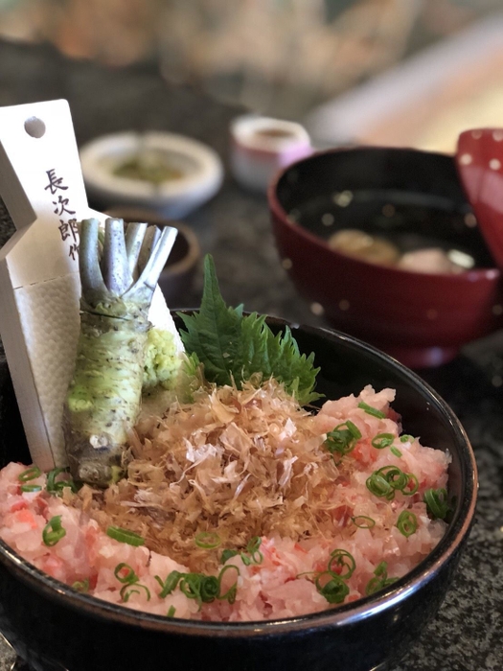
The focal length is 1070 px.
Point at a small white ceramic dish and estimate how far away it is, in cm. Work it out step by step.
Position in the image: (143, 191)
Edge pixels: (81, 164), (222, 178)
Apparent span = √((222 - 81)² + (178 - 164)²) = 142 px
True span ≈ 8.1 cm
Depth = focal length × true span / apparent span = 1070 × 8.1 / 142 = 61.0 cm
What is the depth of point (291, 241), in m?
0.45
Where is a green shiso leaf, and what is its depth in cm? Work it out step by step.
Position in the image: (244, 345)
Edge pixels: (181, 314), (319, 395)
Apparent span = √((319 - 181)² + (395 - 314)²) = 160 px
True span ≈ 5.6 cm
Depth = focal length × true span / apparent span = 1070 × 5.6 / 160 = 37.5 cm
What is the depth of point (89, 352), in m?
0.34
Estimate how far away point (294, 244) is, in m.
0.45
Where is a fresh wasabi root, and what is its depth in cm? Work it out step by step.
Position in the image: (111, 343)
Edge pixels: (90, 483), (128, 224)
Apparent span = √((128 - 90)² + (483 - 224)²) = 262 px
True span ≈ 8.3 cm
Depth = focal length × true span / apparent span = 1070 × 8.3 / 262 = 33.9 cm
